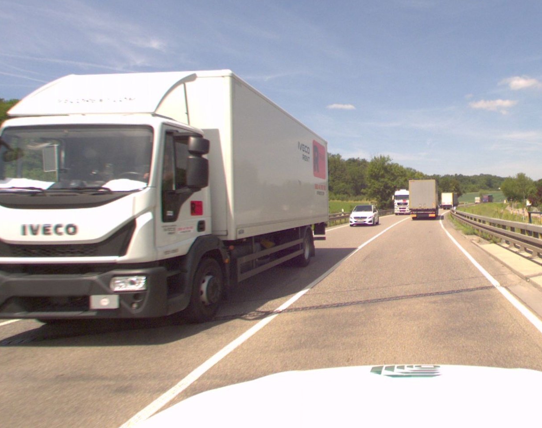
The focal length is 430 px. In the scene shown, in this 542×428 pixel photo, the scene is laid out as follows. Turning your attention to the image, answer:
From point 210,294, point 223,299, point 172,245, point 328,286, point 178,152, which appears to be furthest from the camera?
point 328,286

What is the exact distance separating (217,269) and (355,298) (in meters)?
2.21

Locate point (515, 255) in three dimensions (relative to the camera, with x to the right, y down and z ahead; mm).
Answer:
(6392, 1123, 10204)

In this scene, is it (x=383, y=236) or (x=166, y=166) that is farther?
(x=383, y=236)

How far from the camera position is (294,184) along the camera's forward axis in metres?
10.0

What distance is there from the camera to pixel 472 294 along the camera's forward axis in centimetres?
664

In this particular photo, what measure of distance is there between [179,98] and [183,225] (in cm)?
231

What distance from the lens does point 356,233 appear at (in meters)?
22.9

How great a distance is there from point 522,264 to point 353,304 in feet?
15.7

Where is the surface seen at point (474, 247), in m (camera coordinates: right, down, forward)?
(7.02, 1.20, 13.87)

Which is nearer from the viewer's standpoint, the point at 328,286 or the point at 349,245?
the point at 328,286

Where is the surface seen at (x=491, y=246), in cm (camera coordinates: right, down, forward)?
(715, 112, 1286)

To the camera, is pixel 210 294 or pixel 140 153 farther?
pixel 140 153

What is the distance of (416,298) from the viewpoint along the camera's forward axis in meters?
6.67

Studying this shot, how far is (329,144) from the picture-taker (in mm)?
14044

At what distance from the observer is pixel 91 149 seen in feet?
24.1

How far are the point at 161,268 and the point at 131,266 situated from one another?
0.38 metres

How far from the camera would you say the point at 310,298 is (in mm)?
7467

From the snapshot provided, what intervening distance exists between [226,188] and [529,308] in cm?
468

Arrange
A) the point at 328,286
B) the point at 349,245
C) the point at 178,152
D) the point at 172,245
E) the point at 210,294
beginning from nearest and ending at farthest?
the point at 172,245, the point at 210,294, the point at 178,152, the point at 328,286, the point at 349,245

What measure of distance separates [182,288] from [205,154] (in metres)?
1.97

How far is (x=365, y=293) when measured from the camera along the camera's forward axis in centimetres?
755

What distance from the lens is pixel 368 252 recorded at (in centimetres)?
1369
